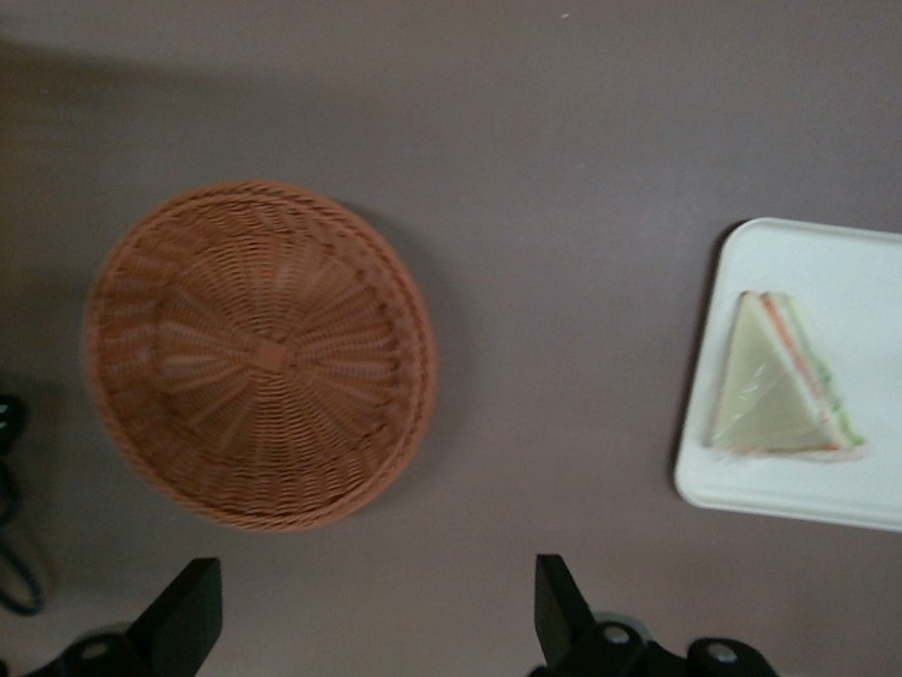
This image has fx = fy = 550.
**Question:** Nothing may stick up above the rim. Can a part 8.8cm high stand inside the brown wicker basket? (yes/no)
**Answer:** no

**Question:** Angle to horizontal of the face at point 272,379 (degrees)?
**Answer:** 1

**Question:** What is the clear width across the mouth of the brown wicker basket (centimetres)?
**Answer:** 27.0

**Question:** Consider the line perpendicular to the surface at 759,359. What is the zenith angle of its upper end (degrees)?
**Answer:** 24

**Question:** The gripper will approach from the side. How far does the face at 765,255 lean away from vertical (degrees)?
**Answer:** 89

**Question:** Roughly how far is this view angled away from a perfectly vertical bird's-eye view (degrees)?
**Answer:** 8

